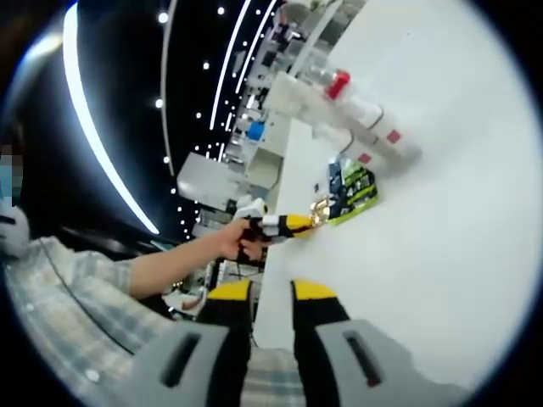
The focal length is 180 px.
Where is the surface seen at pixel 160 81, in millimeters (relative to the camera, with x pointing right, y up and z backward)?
(-1866, 2017, -2028)

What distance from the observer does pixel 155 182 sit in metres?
3.55

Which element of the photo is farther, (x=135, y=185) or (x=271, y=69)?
(x=271, y=69)

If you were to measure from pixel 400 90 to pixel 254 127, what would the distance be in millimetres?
2987

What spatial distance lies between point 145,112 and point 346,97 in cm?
340.7

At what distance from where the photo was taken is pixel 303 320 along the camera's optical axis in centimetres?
6.4

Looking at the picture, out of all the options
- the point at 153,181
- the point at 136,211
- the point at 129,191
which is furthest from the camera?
the point at 153,181

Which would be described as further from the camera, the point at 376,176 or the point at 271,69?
the point at 271,69

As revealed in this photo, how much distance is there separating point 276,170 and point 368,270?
372.9cm

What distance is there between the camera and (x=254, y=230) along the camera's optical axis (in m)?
0.39

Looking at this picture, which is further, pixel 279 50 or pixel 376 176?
pixel 279 50

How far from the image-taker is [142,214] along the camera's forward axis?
107.75 inches

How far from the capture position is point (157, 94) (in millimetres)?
2248

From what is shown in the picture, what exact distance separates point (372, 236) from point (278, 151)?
9.576 feet

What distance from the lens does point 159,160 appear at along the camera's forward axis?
3.40m

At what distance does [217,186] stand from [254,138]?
1.90 metres

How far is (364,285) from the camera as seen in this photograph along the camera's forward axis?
0.19m

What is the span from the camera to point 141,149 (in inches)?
102.15

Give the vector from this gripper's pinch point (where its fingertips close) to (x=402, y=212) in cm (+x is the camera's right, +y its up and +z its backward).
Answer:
(14.2, 4.3, -4.0)

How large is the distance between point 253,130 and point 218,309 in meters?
3.15

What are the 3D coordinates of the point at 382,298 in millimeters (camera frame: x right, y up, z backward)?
(125, -109, -151)

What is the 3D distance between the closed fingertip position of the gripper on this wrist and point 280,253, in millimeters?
379

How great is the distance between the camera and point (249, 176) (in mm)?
3778

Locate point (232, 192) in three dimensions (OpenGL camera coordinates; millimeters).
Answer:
(-1011, 248, -4431)

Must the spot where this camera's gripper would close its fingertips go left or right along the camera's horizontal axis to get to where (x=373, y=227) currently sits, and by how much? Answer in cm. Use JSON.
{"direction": "right", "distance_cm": 12.4}

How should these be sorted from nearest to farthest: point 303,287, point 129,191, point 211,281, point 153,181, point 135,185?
point 303,287
point 211,281
point 129,191
point 135,185
point 153,181

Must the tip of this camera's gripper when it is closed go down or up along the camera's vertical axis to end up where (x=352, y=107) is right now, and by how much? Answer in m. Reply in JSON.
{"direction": "up", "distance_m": 0.149}
